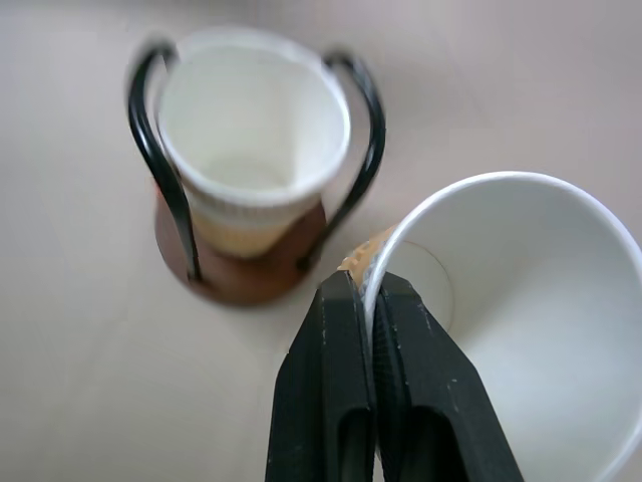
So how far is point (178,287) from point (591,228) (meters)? 0.210 m
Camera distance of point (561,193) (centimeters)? 8.1 cm
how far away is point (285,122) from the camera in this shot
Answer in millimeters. 203 mm
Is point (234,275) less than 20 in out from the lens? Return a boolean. true
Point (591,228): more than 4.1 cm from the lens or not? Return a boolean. true
